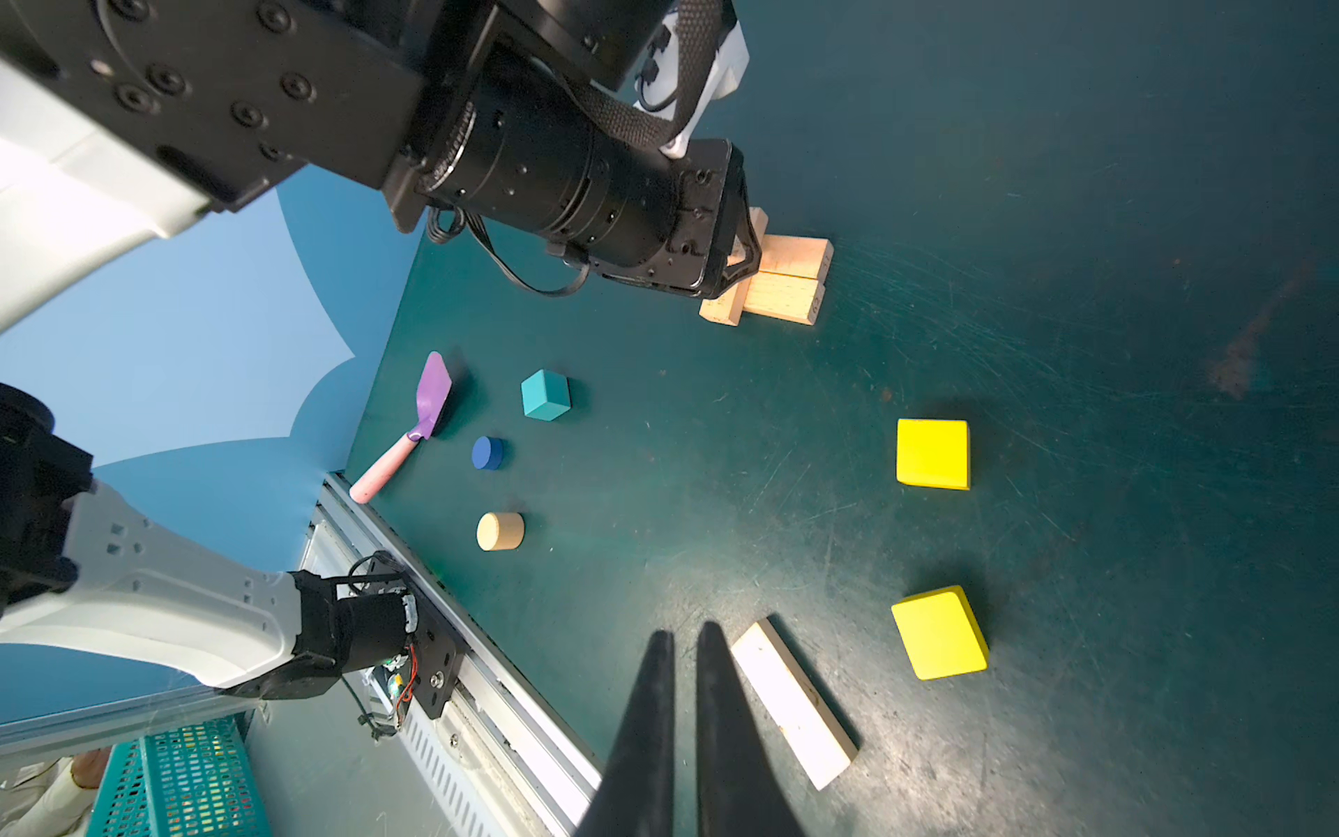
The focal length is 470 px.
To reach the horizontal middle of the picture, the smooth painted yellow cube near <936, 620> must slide left.
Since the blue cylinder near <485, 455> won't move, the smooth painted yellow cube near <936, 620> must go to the left in the image to meet it.
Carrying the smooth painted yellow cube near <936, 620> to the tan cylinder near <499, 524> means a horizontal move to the left in the frame.
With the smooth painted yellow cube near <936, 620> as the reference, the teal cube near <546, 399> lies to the left in the picture.
